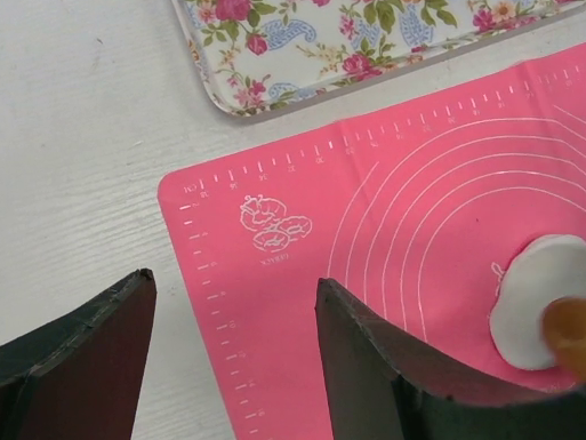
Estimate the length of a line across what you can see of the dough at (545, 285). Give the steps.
Actual size ≈ 9.5 cm
Edge pixels: (508, 361), (570, 236)
Size in the image = √((570 - 508)² + (361 - 236)²) = 140 px
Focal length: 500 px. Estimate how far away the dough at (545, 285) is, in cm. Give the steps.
Depth = focal length × actual size / size in the image = 500 × 9.5 / 140 = 33.9 cm
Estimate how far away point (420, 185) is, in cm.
32.8
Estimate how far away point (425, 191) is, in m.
0.328
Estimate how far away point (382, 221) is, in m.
0.323
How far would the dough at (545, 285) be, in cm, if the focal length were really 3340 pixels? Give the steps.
Depth = focal length × actual size / size in the image = 3340 × 9.5 / 140 = 226.6 cm
